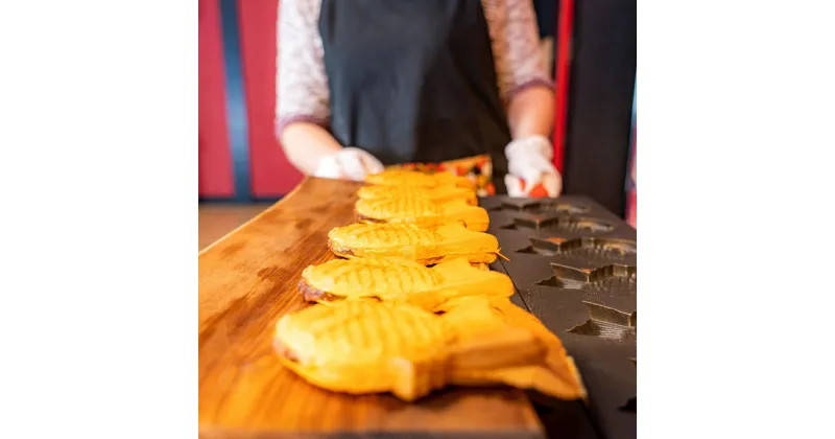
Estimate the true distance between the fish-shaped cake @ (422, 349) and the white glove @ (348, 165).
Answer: roughly 69.2 cm
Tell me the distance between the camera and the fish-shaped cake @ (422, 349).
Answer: roughly 33.6 cm
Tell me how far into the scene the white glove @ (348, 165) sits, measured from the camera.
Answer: roughly 100.6 cm
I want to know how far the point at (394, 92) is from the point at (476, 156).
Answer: roughly 17.4 cm
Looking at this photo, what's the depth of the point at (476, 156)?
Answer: roughly 119.1 cm
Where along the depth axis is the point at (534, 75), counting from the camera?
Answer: roughly 120.6 cm
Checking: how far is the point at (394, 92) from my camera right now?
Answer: roughly 115.5 cm
